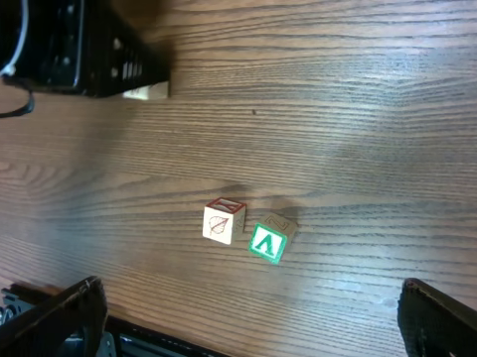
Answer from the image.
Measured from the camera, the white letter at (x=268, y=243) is 275mm away.
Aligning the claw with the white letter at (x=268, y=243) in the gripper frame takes 15mm to the right and 95mm down.
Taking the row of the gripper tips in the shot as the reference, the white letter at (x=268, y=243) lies above it.
